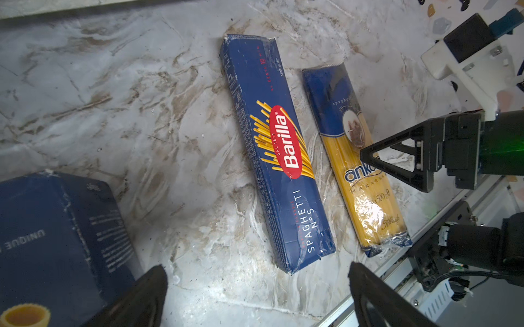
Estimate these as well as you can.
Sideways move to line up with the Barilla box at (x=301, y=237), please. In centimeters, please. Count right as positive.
4.7
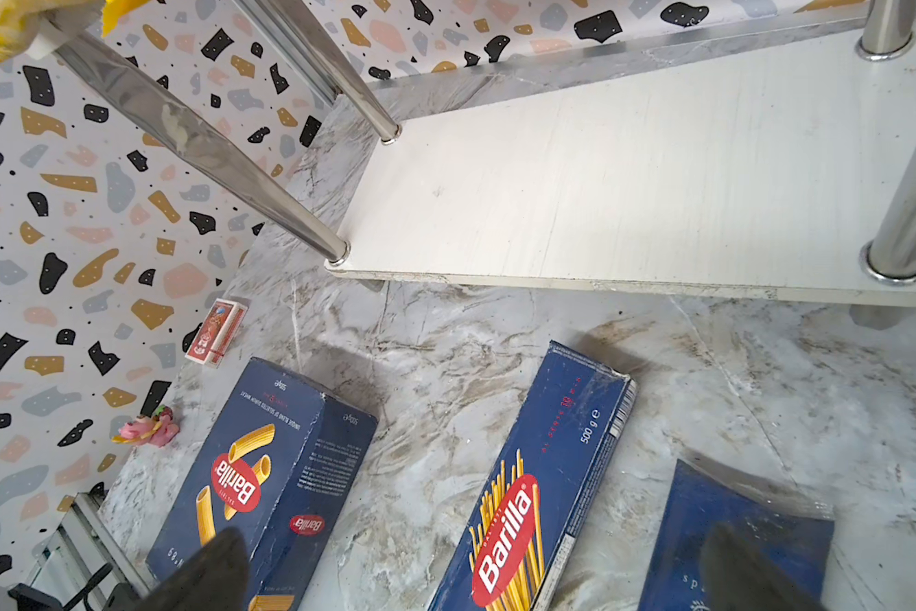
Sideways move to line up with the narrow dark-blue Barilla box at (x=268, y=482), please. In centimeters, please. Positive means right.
-18.0
